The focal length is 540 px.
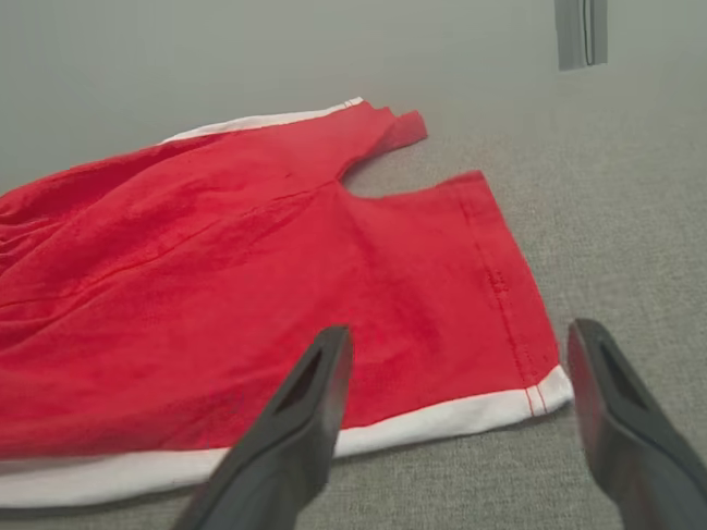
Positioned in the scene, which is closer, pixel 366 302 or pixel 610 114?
pixel 366 302

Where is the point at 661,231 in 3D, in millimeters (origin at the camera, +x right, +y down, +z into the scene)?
(142, -16, 229)

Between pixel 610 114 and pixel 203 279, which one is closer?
pixel 203 279

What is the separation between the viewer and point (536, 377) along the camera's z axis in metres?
0.185

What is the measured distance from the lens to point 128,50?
818mm

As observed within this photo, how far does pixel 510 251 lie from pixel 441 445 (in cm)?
9.2

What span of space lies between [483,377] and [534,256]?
0.076 m

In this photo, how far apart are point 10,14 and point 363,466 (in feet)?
2.880

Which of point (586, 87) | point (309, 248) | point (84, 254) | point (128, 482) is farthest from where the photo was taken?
point (586, 87)

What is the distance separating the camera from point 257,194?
351 mm

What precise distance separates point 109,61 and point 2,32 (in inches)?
5.67

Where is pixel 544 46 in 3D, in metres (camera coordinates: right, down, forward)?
(0.256, -0.297, 0.707)

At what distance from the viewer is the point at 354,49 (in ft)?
2.489

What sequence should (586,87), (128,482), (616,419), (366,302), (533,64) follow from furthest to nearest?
(533,64), (586,87), (366,302), (128,482), (616,419)

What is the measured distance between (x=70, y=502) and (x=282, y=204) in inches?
6.76

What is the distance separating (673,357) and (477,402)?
0.075 m

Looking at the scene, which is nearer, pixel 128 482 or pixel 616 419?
pixel 616 419

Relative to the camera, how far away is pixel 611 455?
7.4 cm

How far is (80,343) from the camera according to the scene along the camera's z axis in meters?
0.273

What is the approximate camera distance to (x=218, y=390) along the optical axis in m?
0.216

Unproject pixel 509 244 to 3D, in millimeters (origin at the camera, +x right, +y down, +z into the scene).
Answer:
(70, -9, 235)

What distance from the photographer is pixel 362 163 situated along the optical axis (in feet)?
1.199

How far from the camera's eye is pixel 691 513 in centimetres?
5.7
